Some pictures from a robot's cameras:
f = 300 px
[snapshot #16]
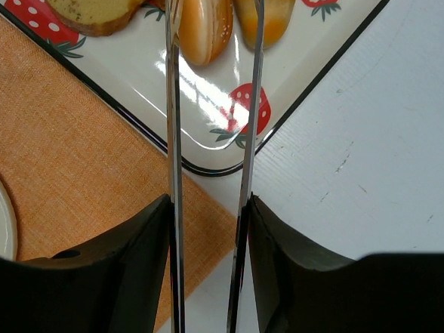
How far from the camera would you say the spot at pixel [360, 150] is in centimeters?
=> about 28.3 cm
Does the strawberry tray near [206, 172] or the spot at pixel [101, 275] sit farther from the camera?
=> the strawberry tray near [206, 172]
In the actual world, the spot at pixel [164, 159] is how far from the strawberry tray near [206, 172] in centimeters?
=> about 3.9 cm
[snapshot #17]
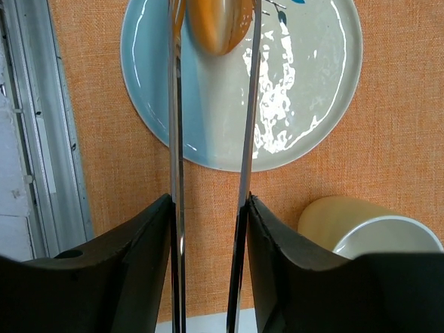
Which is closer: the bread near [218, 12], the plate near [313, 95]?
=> the bread
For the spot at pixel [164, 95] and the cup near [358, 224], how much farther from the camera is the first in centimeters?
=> about 7.6 cm
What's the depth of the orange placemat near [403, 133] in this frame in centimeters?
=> about 27.5 cm
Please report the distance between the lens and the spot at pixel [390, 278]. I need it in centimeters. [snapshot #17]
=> about 3.2 cm
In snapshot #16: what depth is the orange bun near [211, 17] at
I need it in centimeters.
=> about 22.2 cm
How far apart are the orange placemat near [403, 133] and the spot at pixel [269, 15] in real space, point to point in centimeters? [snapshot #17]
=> about 16.5 cm
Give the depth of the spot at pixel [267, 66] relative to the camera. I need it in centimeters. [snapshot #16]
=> about 26.9 cm
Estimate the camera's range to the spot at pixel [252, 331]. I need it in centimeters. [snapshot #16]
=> about 29.4 cm
